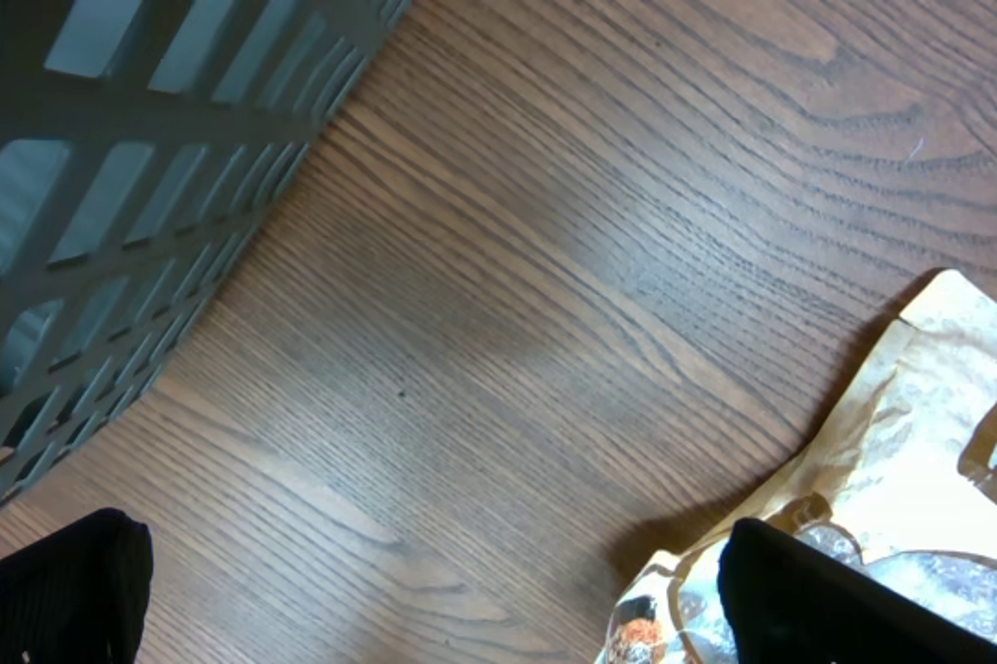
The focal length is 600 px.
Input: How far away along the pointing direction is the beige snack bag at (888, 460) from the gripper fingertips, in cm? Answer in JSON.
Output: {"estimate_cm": 11.5}
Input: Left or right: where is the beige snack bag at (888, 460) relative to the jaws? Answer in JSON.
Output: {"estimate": "right"}
